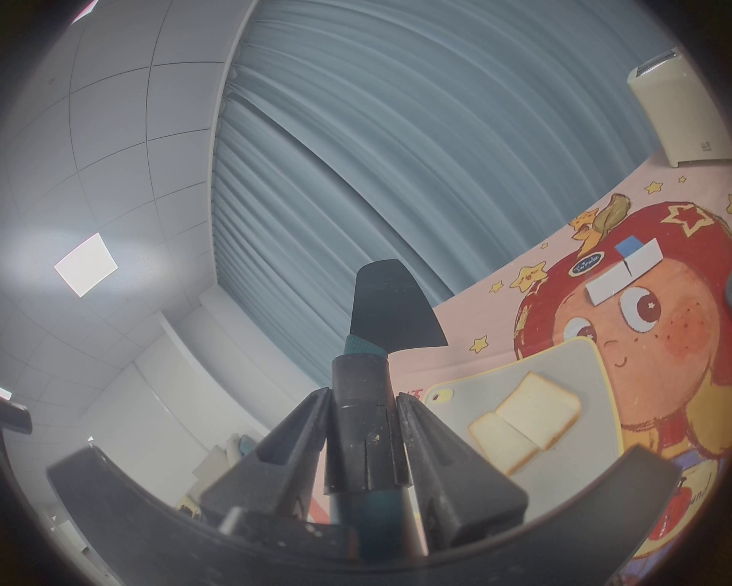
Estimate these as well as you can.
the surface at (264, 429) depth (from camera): 87in
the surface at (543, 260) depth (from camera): 12in
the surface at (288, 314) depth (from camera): 84in
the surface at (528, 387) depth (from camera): 6in
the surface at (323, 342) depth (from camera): 82in
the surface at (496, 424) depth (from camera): 6in
